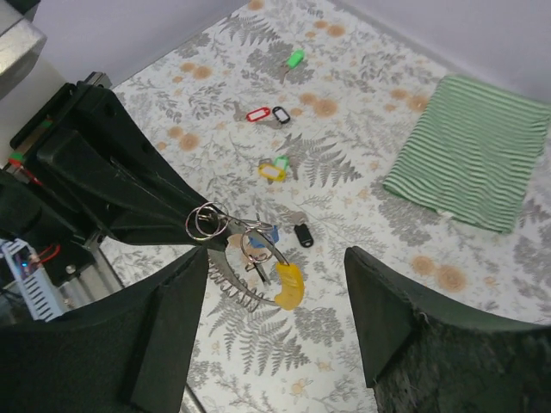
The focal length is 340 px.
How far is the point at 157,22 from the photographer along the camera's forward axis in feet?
2.484

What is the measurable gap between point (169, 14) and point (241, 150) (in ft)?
1.357

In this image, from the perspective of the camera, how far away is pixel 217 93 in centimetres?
67.9

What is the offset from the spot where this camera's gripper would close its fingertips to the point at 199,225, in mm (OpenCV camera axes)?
(-52, -8, 76)

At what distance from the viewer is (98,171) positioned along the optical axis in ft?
0.609

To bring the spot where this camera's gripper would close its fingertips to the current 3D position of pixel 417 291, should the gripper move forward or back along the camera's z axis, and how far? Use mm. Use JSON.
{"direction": "back", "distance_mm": 57}

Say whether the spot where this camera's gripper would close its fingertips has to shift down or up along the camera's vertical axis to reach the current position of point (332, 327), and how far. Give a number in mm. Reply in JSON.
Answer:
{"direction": "down", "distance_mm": 143}

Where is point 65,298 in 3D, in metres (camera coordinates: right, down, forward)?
(-0.332, 0.137, 0.520)

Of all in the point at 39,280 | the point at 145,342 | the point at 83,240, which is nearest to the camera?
the point at 145,342

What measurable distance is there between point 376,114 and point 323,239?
26.6cm

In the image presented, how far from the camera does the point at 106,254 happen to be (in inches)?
21.61

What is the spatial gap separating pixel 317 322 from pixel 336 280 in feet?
0.217

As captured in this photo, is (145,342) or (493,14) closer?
(145,342)

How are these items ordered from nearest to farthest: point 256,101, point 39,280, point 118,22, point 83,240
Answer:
1. point 83,240
2. point 39,280
3. point 256,101
4. point 118,22

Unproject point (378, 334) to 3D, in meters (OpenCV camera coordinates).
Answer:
(0.030, 0.038, 0.103)

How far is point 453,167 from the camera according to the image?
1.779 feet

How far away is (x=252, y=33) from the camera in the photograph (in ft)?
2.457

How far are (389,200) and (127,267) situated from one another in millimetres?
431

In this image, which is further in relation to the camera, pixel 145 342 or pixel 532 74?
pixel 532 74

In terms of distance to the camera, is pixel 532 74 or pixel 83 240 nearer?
pixel 83 240

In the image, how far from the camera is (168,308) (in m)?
0.096

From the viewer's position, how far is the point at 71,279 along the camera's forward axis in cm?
53.5

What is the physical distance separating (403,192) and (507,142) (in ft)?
0.657

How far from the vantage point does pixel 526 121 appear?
55.8 centimetres

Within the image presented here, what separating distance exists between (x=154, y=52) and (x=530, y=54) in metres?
0.741

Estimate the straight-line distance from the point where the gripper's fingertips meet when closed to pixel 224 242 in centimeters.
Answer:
9.4

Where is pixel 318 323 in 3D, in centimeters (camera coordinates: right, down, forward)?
(5.6, 15.7, 46.8)
